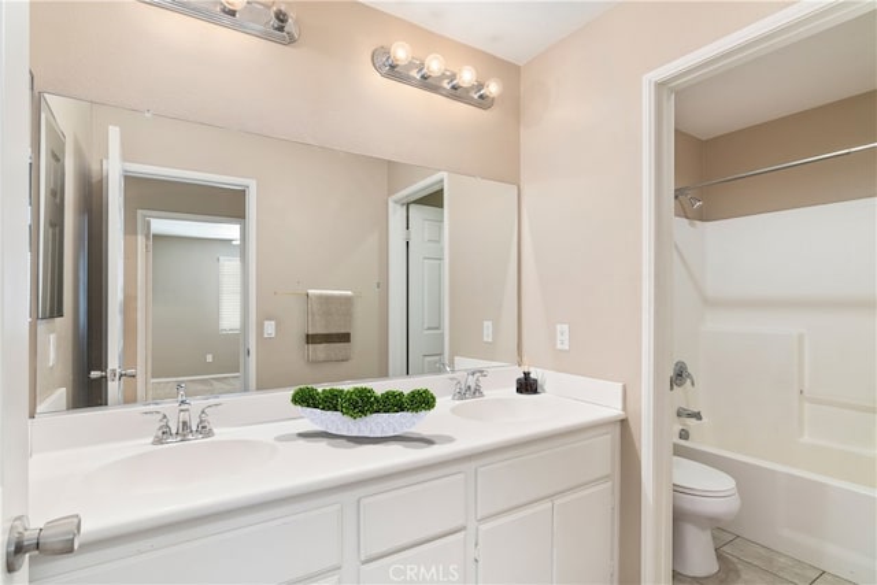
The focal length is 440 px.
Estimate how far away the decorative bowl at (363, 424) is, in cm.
132.3
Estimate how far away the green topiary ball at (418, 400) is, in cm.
134.4
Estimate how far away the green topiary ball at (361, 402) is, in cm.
131.3
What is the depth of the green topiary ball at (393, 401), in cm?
133.3
